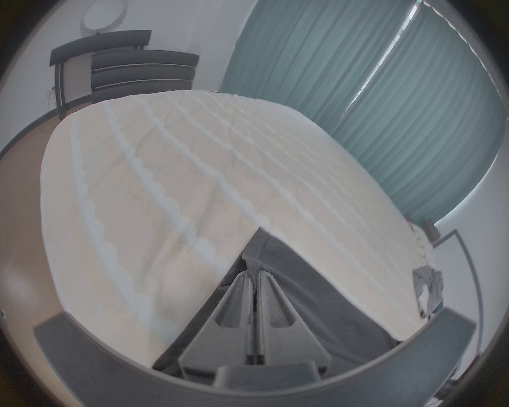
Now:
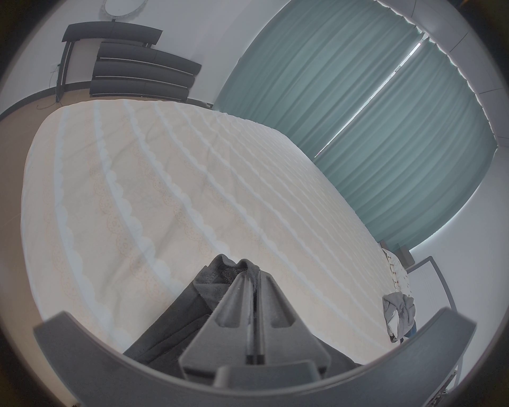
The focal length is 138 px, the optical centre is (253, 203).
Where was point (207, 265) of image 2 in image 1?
[250, 241]
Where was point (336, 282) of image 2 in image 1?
[371, 253]
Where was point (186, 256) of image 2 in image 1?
[229, 231]
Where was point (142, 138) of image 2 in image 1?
[161, 125]
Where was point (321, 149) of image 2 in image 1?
[337, 122]
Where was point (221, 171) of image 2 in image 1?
[247, 147]
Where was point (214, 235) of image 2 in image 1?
[253, 208]
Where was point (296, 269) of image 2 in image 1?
[335, 239]
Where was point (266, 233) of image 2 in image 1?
[302, 204]
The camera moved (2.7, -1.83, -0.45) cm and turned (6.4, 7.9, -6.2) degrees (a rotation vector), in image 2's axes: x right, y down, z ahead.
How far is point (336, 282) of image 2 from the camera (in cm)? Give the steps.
Same point in image 1: (371, 253)
Lens distortion: too large to triangulate
Depth by eye ≈ 27.9 cm
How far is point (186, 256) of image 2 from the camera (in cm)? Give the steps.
Same point in image 1: (229, 231)
Lens distortion: too large to triangulate
Depth by eye ≈ 14.6 cm
